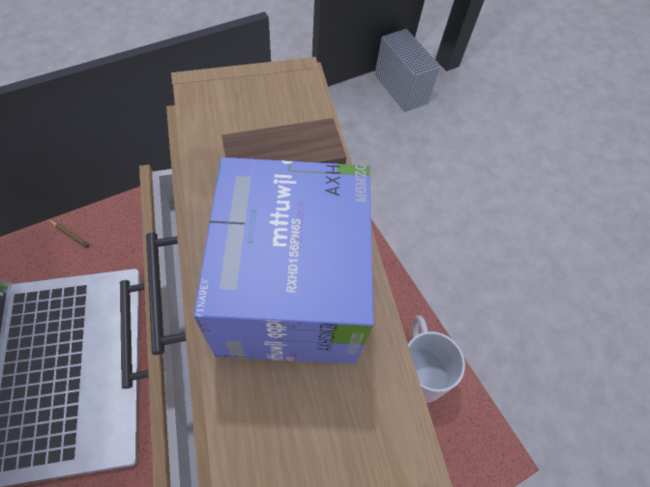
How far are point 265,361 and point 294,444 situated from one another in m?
0.062

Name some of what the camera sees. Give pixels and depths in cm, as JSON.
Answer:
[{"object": "laptop", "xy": [3, 374], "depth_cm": 68.7}, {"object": "mug", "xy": [435, 360], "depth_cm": 74.5}, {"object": "box", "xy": [287, 262], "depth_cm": 29.6}]

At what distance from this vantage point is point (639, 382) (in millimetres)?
1569

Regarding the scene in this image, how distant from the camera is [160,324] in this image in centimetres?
41.5

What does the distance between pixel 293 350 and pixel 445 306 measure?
1.406 metres

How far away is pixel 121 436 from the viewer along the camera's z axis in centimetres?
65.7

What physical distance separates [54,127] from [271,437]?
86.2cm

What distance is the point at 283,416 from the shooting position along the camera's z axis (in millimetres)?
337

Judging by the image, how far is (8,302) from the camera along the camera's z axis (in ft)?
2.421

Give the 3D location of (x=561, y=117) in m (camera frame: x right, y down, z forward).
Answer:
(1.062, -0.568, 2.135)

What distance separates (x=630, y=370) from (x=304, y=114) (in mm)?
1616

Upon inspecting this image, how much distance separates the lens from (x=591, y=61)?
91.79 inches

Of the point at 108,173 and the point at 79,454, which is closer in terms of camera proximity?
the point at 79,454

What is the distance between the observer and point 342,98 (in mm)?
2116

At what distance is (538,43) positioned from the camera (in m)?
2.373

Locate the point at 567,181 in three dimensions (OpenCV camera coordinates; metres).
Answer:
(0.999, -0.257, 1.960)
